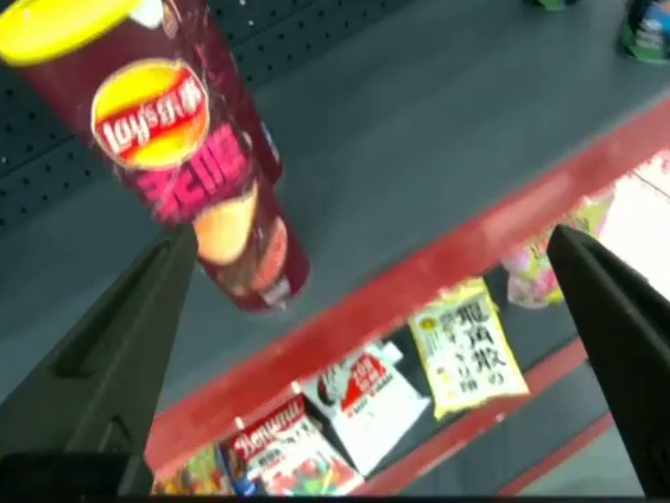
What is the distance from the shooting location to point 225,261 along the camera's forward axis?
0.893ft

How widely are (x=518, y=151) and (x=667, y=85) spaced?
122 millimetres

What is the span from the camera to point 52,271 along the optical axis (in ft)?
1.423

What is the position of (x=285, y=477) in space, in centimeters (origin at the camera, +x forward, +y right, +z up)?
(64.1, -7.0, -31.6)

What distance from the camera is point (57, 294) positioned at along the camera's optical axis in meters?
0.410

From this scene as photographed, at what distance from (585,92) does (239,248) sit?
11.77 inches

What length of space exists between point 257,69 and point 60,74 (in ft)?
1.164

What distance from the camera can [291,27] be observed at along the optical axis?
49.8 cm

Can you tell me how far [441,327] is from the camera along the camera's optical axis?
0.705 metres

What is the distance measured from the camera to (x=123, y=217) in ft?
1.481

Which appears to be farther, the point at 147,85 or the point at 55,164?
the point at 55,164

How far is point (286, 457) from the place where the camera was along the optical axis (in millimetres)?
647

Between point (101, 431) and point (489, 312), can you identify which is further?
point (489, 312)

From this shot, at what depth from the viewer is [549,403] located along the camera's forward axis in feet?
3.207

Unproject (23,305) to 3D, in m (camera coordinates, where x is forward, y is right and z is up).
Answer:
(0.416, -0.281, -0.049)

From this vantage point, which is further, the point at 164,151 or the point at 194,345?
the point at 194,345

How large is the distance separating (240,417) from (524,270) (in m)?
0.472

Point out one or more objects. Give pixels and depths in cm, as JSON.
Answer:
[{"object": "shelf", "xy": [496, 217], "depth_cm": 32.6}]
